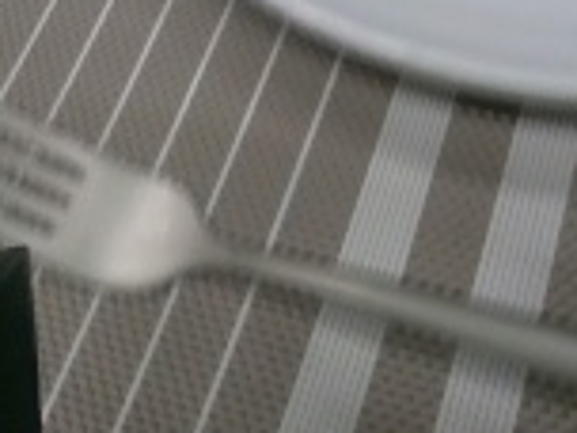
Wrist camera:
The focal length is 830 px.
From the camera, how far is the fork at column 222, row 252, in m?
0.140 m
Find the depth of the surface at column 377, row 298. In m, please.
0.131 m
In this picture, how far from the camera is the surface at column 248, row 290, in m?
0.138 m
